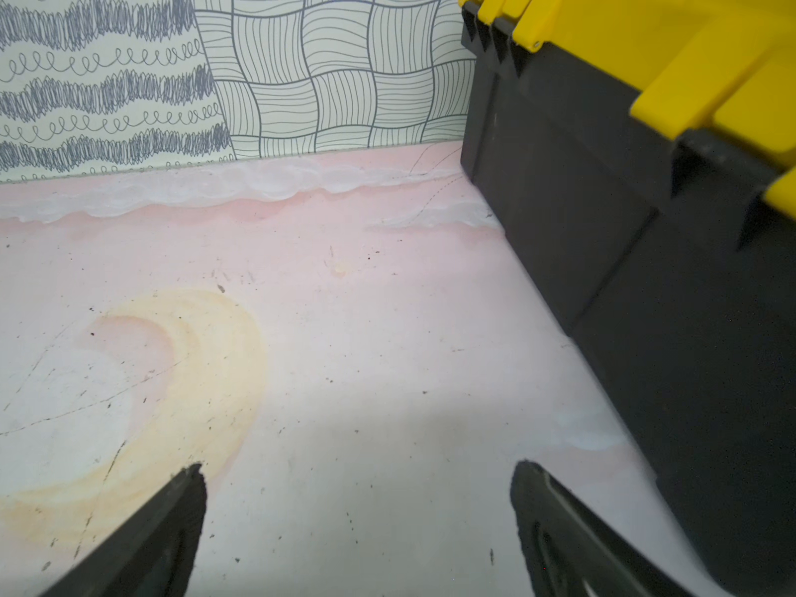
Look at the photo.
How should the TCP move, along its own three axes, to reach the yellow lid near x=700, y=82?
0.104 m to the right, 0.096 m up, 0.055 m forward
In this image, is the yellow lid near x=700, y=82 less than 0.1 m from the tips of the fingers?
nope
